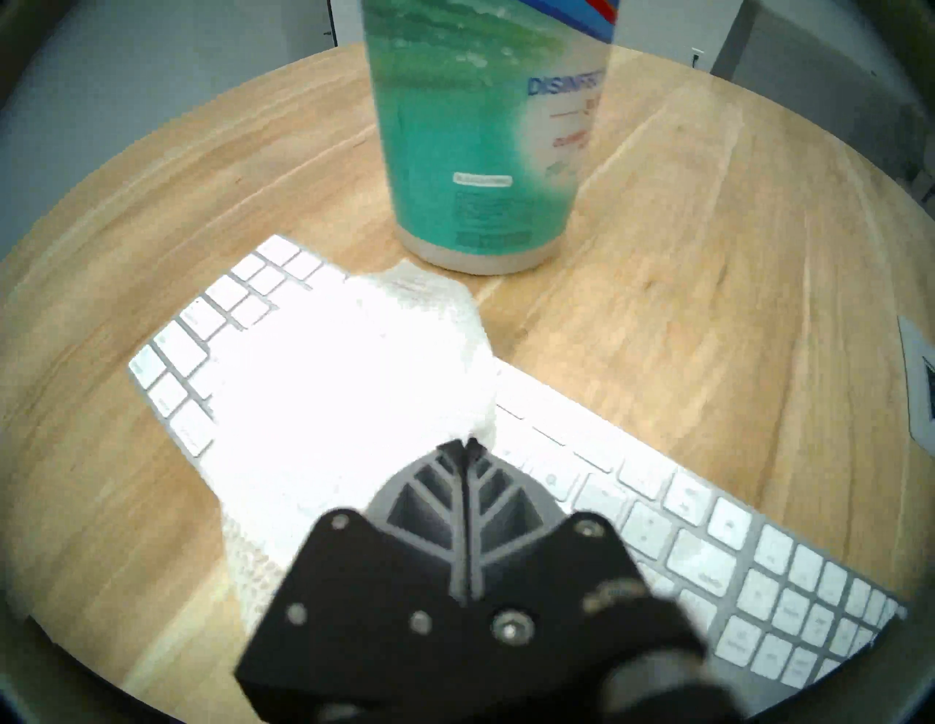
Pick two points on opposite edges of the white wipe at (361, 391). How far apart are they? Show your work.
Physical span ≈ 13.4 cm
Opposite edges: (208, 483), (480, 320)
Span in the image = √((480 − 208)² + (483 − 320)²) = 317 px
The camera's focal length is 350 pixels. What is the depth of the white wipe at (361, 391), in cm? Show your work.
Depth = focal length × physical span / span in the image = 350 × 13.4 / 317 = 14.8 cm
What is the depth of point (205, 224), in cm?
22.9
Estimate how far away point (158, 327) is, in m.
0.178
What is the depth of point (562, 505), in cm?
12.3
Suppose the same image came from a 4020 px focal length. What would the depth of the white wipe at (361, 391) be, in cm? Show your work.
Depth = focal length × physical span / span in the image = 4020 × 13.4 / 317 = 169.9 cm
